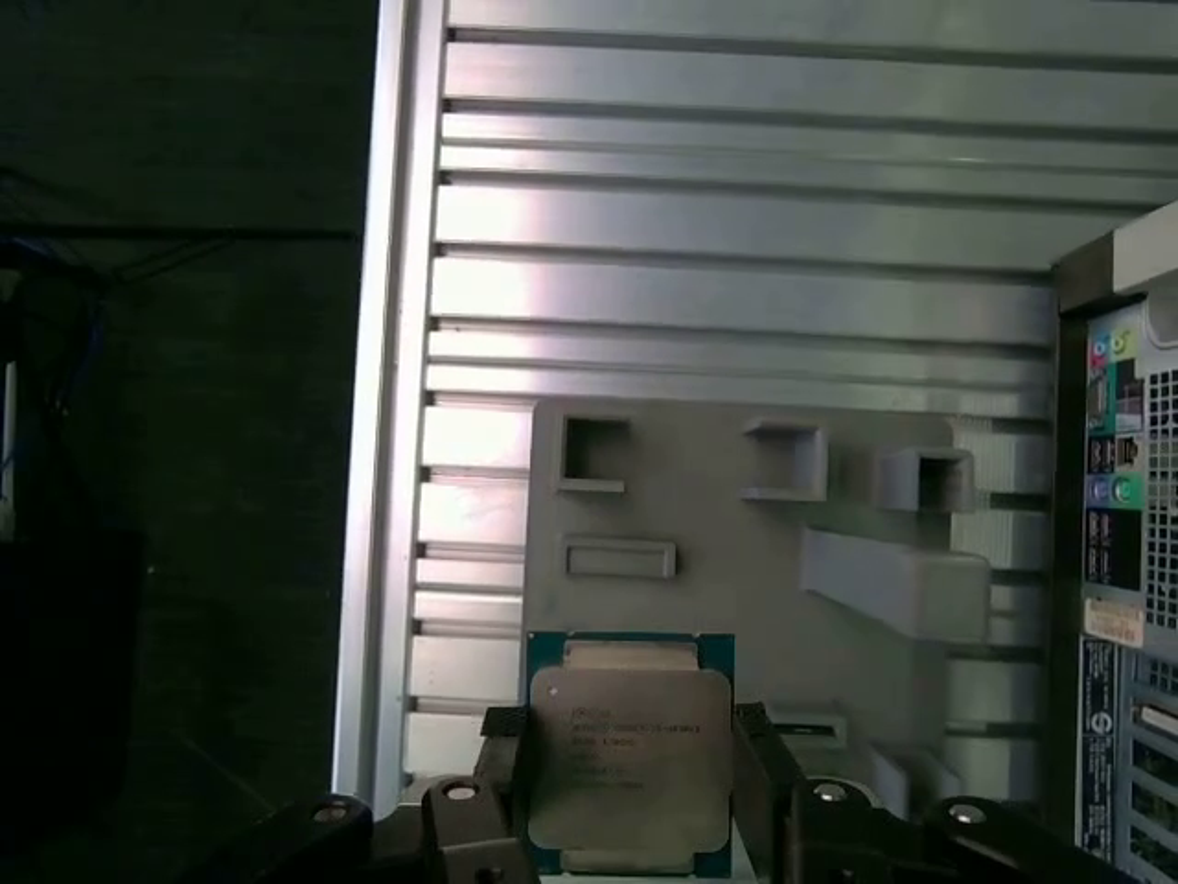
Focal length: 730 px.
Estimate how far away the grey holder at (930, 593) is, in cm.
24.6
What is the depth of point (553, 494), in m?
0.377
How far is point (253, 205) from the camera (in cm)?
125.5
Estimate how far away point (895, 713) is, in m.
0.371
